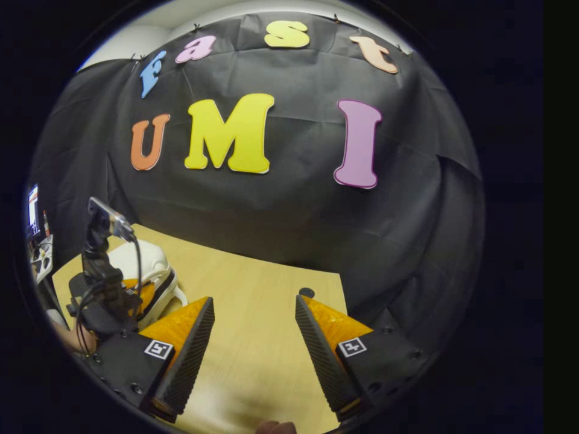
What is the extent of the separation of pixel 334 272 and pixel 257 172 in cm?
53.4

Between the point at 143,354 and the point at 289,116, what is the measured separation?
0.732 metres

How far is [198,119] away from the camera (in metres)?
0.627

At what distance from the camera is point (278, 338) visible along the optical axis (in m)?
0.416

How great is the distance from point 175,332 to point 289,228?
66.2cm

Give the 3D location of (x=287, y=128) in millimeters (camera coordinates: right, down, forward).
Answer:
(7, -347, 621)

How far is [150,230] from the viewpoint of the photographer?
0.819m

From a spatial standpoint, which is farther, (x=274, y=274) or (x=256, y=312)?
(x=274, y=274)

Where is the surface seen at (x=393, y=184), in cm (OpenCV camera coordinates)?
(38.3, -13.9, 64.4)

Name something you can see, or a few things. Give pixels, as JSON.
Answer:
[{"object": "lit screen", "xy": [32, 211]}]

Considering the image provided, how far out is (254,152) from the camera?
0.656m

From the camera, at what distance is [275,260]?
2.579ft

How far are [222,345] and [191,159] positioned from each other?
2.412ft

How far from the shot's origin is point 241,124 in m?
0.628

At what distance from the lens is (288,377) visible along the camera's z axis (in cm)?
29.4

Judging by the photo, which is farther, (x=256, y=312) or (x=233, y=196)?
(x=233, y=196)

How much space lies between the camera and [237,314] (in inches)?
18.73
